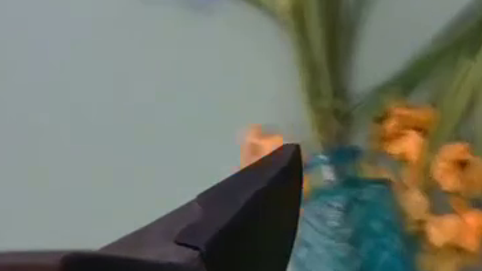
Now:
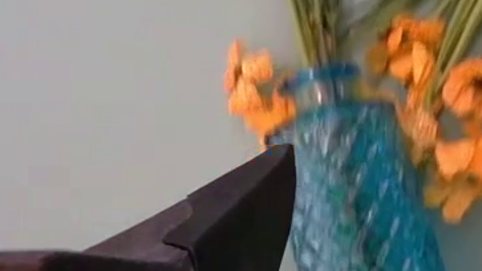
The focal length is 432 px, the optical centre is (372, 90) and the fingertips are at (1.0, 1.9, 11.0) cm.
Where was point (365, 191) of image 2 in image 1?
[368, 261]
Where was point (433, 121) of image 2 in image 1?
[424, 197]
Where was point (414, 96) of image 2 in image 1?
[409, 176]
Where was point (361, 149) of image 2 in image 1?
[364, 224]
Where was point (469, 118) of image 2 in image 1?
[455, 195]
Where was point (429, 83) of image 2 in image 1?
[420, 163]
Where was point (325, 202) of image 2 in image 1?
out of view
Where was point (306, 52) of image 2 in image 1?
[315, 136]
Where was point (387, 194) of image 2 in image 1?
[385, 263]
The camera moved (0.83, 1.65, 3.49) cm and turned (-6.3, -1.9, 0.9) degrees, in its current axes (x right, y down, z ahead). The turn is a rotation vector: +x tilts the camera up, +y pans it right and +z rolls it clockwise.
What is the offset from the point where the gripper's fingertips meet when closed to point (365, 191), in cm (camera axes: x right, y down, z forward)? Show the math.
In image 1: (368, 261)
Lens distortion: small
Without the rotation = (368, 261) rotated by (6.3, 1.9, -0.9) degrees = (384, 208)
Parallax in x = 384 - 365 = 19 px
Pixels from centre = 384 - 372 = 12 px
Depth = (focal length · move right - pixels from centre · move ahead) / parallax = (432 · 0.83 - 12 · 3.49) / 19 = (358.56 - 41.88) / 19 = 316.68 / 19 = 16.7 cm
Right of the camera = (x - centre x) · depth / focal length = (365 - 372) · 16.7 / 432 = -0.3 cm
Down from the camera = (y - centre y) · depth / focal length = (191 - 90) · 16.7 / 432 = 3.9 cm
From the fingertips = (right, down, depth) - fingertips = (-0.3, 3.9, 16.7) - (1.0, 1.9, 11.0) = (-1.3, 2.0, 5.7) cm
Between the fingers? no
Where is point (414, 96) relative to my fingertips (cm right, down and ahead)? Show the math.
In image 1: (409, 176)
Lens distortion: small
Without the rotation = (409, 176) rotated by (6.3, 1.9, -0.9) degrees = (424, 127)
Parallax in y = 127 - 96 = 31 px
Pixels from centre = 127 - 90 = 37 px
Depth = (focal length · move down - pixels from centre · move ahead) / parallax = (432 · 1.65 - 37 · 3.49) / 31 = (712.8 - 129.13) / 31 = 583.67 / 31 = 18.8 cm
Right of the camera = (x - centre x) · depth / focal length = (414 - 372) · 18.8 / 432 = 1.8 cm
Down from the camera = (y - centre y) · depth / focal length = (96 - 90) · 18.8 / 432 = 0.3 cm
From the fingertips = (right, down, depth) - fingertips = (1.8, 0.3, 18.8) - (1.0, 1.9, 11.0) = (0.8, -1.6, 7.8) cm
Between the fingers? no
